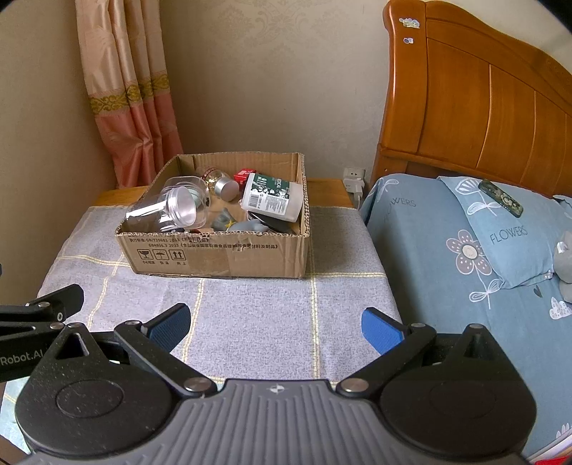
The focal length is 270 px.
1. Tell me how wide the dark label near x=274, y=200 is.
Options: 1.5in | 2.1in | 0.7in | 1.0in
2.1in
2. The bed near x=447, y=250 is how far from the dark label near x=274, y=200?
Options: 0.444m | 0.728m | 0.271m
0.444m
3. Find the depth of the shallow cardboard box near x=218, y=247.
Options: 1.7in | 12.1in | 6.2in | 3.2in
12.1in
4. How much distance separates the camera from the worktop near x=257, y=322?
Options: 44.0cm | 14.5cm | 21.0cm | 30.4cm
30.4cm
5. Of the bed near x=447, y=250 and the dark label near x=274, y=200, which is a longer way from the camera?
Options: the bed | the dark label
the bed
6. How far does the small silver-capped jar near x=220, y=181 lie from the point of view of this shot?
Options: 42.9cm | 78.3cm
42.9cm
